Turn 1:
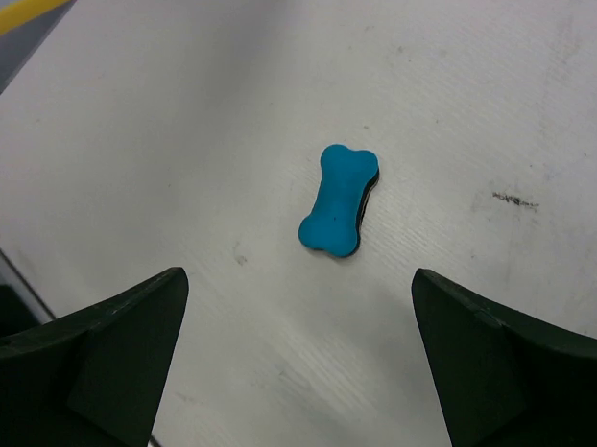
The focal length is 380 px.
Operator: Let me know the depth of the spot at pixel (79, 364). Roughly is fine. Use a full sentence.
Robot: The estimated depth of the spot at pixel (79, 364) from the camera is 80 mm.
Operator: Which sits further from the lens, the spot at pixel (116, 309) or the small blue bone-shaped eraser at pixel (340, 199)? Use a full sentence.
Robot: Out of the small blue bone-shaped eraser at pixel (340, 199) and the spot at pixel (116, 309), the one further from the camera is the small blue bone-shaped eraser at pixel (340, 199).
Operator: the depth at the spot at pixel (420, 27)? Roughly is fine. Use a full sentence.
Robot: Seen from the camera, the spot at pixel (420, 27) lies at a depth of 273 mm.
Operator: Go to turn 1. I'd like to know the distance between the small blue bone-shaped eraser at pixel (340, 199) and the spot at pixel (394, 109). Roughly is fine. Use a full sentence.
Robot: The direct distance between the small blue bone-shaped eraser at pixel (340, 199) and the spot at pixel (394, 109) works out to 80 mm.
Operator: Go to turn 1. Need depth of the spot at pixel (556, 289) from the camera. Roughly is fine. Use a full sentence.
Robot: The distance from the camera to the spot at pixel (556, 289) is 228 mm.
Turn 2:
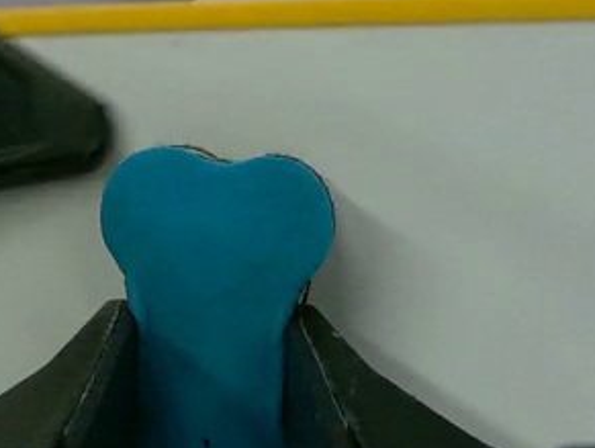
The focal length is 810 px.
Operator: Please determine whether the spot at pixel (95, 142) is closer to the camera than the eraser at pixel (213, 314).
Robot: Nope
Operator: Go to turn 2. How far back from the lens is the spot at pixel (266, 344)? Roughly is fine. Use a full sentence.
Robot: The distance from the camera to the spot at pixel (266, 344) is 131 mm.
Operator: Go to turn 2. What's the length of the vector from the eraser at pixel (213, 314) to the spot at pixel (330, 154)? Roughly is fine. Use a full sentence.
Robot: The real-world distance between the eraser at pixel (213, 314) and the spot at pixel (330, 154) is approximately 45 mm.
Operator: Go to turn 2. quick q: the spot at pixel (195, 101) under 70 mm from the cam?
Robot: Nope
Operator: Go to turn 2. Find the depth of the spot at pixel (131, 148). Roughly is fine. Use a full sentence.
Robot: The camera sees the spot at pixel (131, 148) at a depth of 162 mm.
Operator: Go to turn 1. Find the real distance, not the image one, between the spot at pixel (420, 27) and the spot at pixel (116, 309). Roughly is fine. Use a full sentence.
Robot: A straight line from the spot at pixel (420, 27) to the spot at pixel (116, 309) would be 276 mm long.
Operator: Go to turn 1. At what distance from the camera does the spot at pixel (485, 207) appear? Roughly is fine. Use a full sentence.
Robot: The image puts the spot at pixel (485, 207) at a depth of 244 mm.
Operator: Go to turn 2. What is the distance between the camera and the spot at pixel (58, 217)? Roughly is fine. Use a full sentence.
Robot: The scene depth at the spot at pixel (58, 217) is 166 mm.
